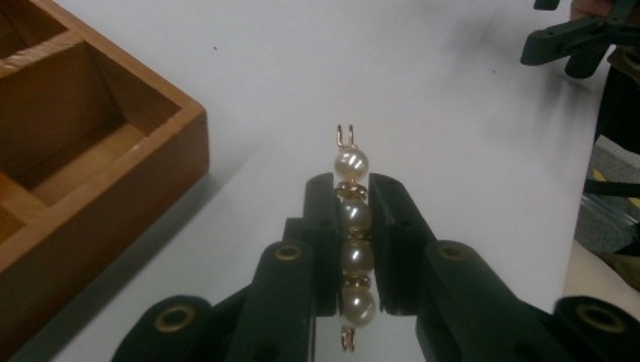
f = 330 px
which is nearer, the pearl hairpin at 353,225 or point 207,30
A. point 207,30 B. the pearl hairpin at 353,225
B
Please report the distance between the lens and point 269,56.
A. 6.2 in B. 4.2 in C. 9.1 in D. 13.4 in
C
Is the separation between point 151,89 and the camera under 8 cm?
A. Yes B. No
B
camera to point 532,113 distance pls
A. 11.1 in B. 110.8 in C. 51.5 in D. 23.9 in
A
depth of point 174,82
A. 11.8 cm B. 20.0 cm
B
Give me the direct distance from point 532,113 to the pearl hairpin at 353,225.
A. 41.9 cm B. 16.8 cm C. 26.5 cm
C
